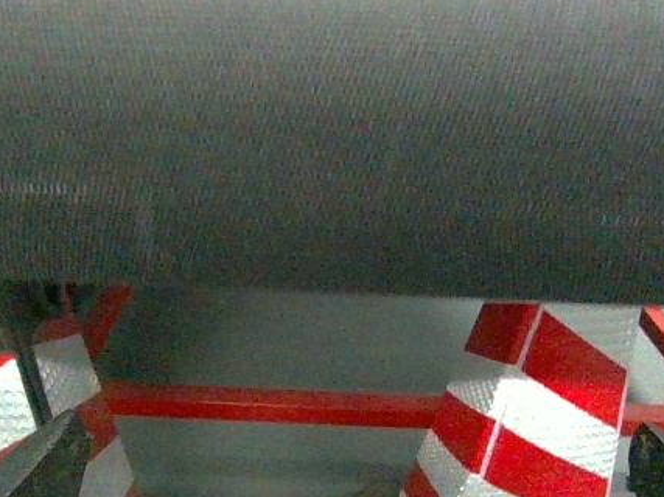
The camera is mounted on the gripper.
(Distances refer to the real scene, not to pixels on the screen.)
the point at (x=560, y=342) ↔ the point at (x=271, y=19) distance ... 51.2 cm.
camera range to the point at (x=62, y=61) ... 13.5 cm.
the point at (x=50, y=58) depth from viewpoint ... 13.5 cm.
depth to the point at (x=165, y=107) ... 13.5 cm.
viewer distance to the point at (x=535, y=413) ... 60.4 cm.
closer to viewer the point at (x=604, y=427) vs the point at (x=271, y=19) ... The point at (x=271, y=19).
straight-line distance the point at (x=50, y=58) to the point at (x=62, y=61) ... 0.3 cm.
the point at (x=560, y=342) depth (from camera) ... 58.1 cm.
